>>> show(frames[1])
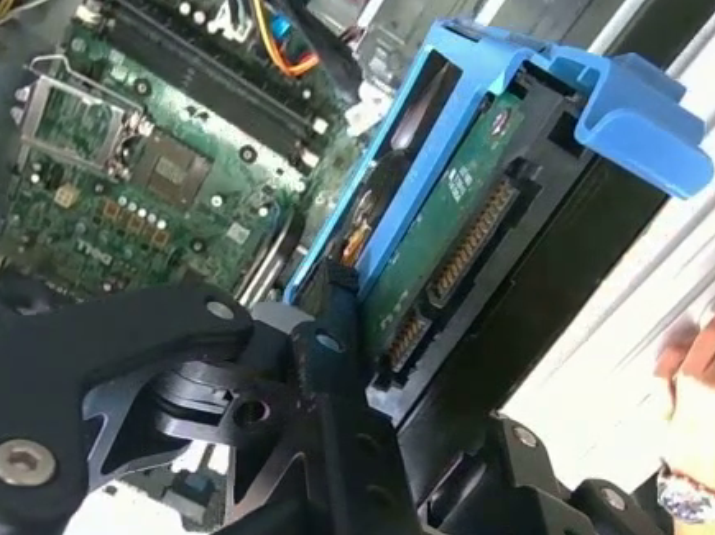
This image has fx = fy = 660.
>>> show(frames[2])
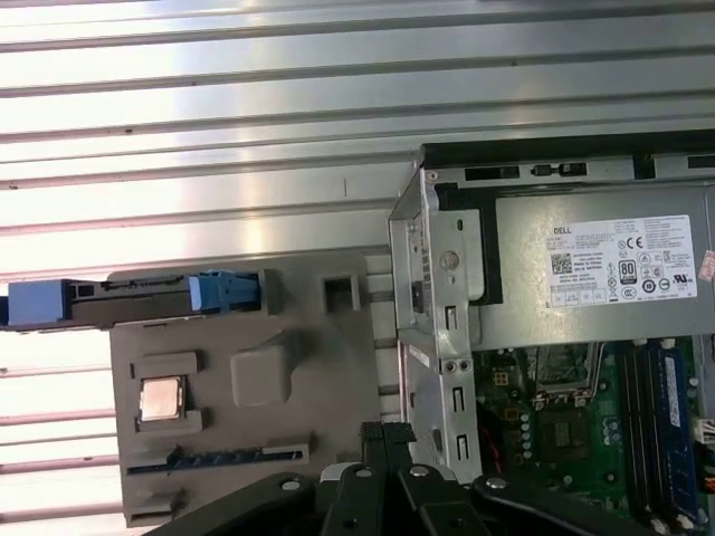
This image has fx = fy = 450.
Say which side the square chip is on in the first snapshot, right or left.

Left.

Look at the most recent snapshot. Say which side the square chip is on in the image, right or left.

Right.

